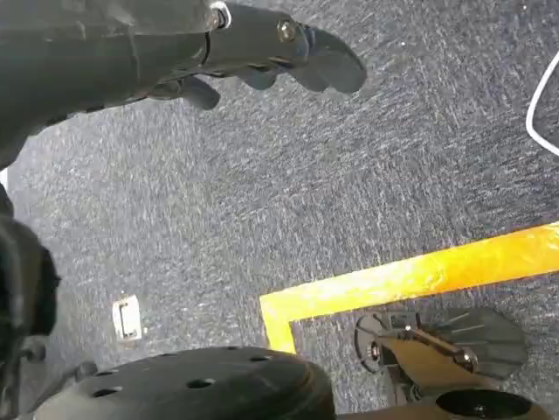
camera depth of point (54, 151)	135.5 centimeters
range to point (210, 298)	81.0 centimeters
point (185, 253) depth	86.6 centimeters
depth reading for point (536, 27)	50.0 centimeters
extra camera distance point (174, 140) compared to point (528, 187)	43.6 centimeters
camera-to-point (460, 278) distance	51.8 centimeters
